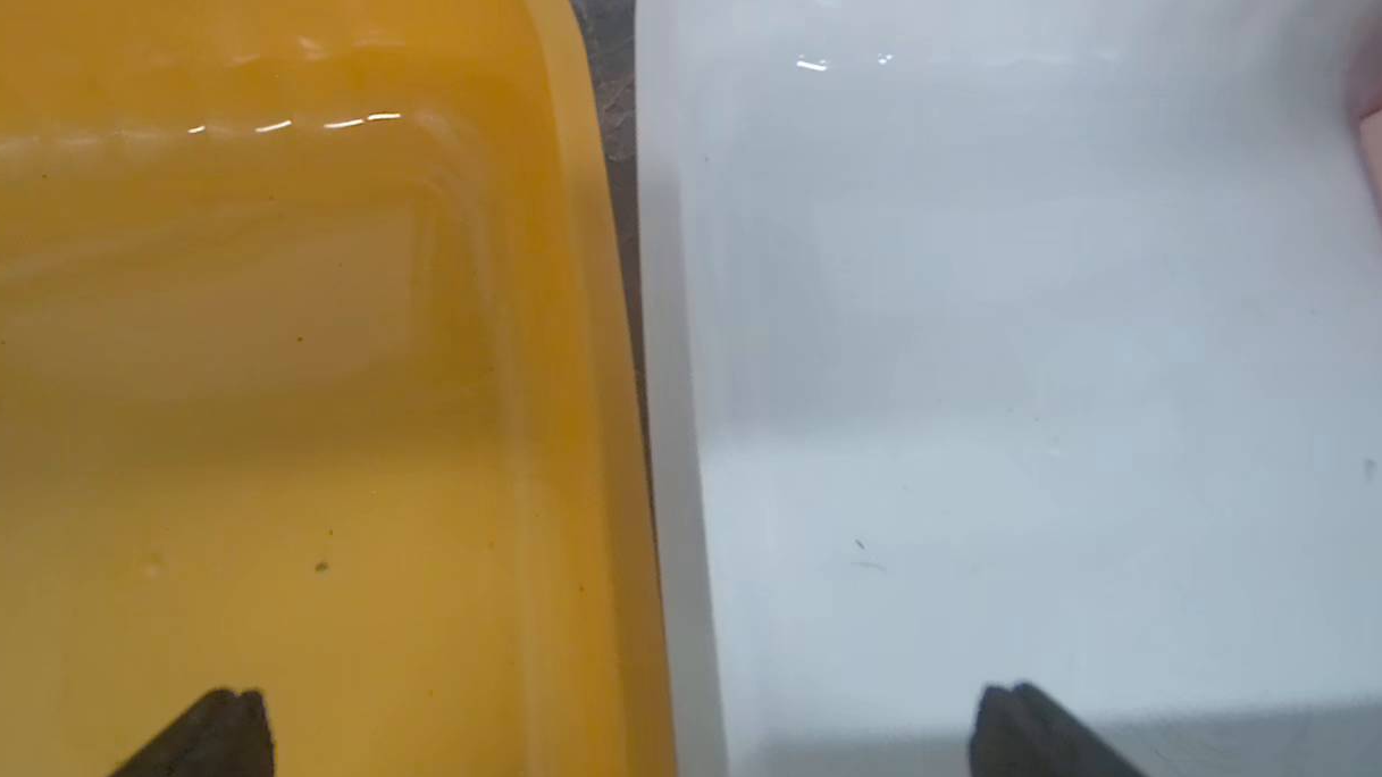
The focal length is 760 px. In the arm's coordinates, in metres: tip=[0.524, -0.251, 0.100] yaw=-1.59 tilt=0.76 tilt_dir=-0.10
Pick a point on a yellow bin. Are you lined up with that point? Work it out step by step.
Yellow bin: pixel (7, 308)
Spot straight below the gripper: (604, 684)
Error right in the picture: about -0.146 m
Error up in the picture: about 0.072 m
Picture right, in the arm's axes = (cos(yaw), sin(yaw)) = (cos(-1.59), sin(-1.59)) = (-0.019, -1.000)
Picture up, in the arm's axes = (-sin(yaw), cos(yaw)) = (1.000, -0.019)
Move = error right * picture right + error up * picture up = -0.146 * (-0.019, -1.000) + 0.072 * (1.000, -0.019) = (0.075, 0.145) m
New position = tip + move = (0.524, -0.251) + (0.075, 0.145) = (0.599, -0.106) m
Distance to move = sqrt(0.075^2 + 0.145^2) = 0.163 m
Lined up (within 0.02 m)? 0.163 >= 0.02, so no
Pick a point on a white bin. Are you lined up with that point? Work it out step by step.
White bin: pixel (1066, 424)
Spot straight below the gripper: (604, 684)
Error right in the picture: about 0.125 m
Error up in the picture: about 0.044 m
Picture right, in the arm's axes = (cos(yaw), sin(yaw)) = (cos(-1.59), sin(-1.59)) = (-0.019, -1.000)
Picture up, in the arm's axes = (-sin(yaw), cos(yaw)) = (1.000, -0.019)
Move = error right * picture right + error up * picture up = 0.125 * (-0.019, -1.000) + 0.044 * (1.000, -0.019) = (0.042, -0.126) m
New position = tip + move = (0.524, -0.251) + (0.042, -0.126) = (0.566, -0.377) m
Distance to move = sqrt(0.042^2 + (-0.126)^2) = 0.133 m
Lined up (within 0.02 m)? 0.133 >= 0.02, so no
